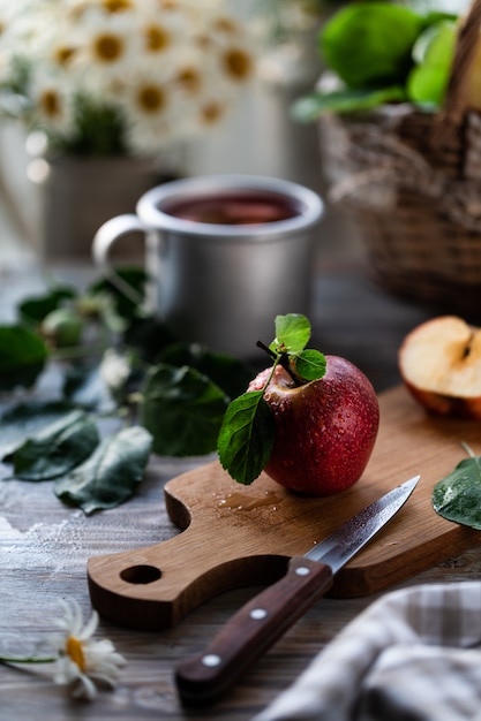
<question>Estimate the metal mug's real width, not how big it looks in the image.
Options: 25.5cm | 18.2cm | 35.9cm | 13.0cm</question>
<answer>13.0cm</answer>
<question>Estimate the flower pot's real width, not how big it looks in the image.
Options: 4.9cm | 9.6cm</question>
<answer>9.6cm</answer>
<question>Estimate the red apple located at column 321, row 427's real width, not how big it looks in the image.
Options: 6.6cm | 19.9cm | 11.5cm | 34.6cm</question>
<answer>6.6cm</answer>
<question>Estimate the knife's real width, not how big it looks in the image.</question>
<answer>1.8cm</answer>
